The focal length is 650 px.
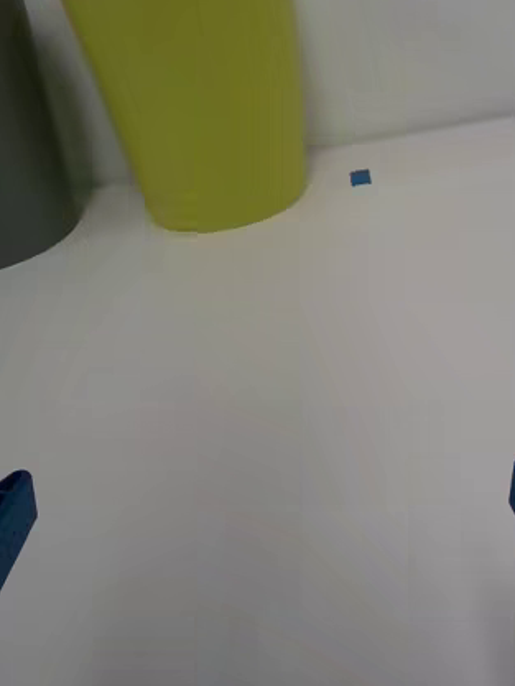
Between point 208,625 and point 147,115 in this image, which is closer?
point 208,625

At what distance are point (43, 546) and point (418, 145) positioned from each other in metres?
0.53

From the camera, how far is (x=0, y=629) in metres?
0.28

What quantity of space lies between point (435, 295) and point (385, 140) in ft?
1.09

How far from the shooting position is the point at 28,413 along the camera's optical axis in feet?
1.31

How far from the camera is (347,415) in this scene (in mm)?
342

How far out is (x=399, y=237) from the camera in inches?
19.43

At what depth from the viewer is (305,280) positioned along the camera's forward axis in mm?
469

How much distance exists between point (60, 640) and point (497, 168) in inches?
19.88

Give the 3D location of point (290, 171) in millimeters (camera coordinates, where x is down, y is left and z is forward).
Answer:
(-156, -30, 576)

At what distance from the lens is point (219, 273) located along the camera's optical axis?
0.50m

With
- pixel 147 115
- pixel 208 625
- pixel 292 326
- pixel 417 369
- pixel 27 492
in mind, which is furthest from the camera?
pixel 147 115

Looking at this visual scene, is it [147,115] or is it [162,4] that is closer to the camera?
[162,4]

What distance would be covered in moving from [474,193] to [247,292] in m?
0.22

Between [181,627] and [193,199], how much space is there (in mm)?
381

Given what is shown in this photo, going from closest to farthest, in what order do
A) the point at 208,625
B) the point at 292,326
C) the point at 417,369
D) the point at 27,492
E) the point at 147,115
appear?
the point at 27,492 < the point at 208,625 < the point at 417,369 < the point at 292,326 < the point at 147,115

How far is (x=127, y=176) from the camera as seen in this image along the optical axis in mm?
733

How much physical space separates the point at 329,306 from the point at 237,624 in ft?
0.74

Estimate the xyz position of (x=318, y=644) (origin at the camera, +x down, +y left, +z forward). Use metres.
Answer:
(0.111, -0.023, 0.245)

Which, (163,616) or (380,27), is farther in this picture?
(380,27)

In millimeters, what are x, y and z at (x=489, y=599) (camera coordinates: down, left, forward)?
(96, -87, 245)

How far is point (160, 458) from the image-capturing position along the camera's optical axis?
13.54 inches

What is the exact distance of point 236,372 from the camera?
0.39 metres
